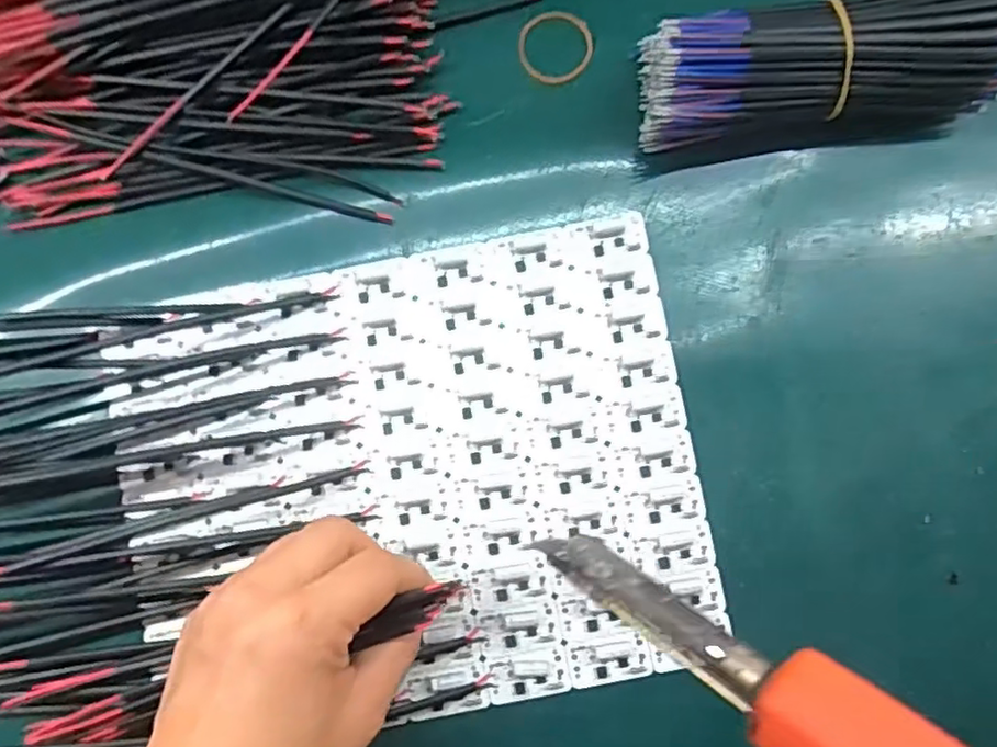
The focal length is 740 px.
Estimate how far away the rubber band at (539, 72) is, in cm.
33.1
